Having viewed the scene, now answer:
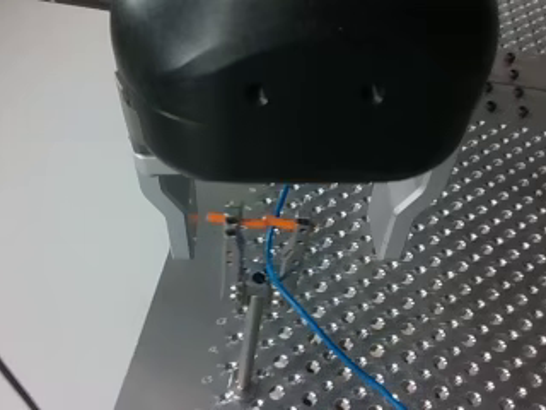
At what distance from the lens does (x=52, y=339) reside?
0.322 metres

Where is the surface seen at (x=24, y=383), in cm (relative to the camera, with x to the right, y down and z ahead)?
(-14.9, 10.7, 30.3)

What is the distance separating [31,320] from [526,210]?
15.04 inches

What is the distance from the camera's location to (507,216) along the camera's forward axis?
43.0 centimetres

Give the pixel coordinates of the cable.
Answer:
(280, 289)

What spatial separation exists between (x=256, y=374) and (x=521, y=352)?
0.176 meters

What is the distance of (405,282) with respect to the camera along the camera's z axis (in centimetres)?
38.1

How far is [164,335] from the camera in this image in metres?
0.330

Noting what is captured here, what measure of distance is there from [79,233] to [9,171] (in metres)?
0.089

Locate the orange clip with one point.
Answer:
(255, 222)

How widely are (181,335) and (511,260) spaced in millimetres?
250

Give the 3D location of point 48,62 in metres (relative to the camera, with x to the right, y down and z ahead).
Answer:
(-0.219, -0.139, 0.504)

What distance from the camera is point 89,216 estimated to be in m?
0.387

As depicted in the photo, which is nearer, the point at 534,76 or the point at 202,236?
the point at 202,236

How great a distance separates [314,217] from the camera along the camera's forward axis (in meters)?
0.406

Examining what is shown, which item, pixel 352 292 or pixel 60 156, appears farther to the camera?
pixel 60 156

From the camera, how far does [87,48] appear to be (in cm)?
52.5

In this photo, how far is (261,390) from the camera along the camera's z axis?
12.30 inches

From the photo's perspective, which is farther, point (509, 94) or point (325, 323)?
point (509, 94)
